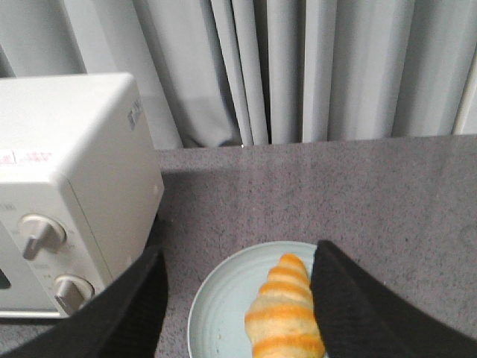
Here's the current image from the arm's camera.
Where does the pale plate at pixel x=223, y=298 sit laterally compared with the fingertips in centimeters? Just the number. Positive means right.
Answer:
-1.7
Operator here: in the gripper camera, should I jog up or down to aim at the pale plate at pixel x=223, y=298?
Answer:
down
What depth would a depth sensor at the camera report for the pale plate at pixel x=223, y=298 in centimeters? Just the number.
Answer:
40.6
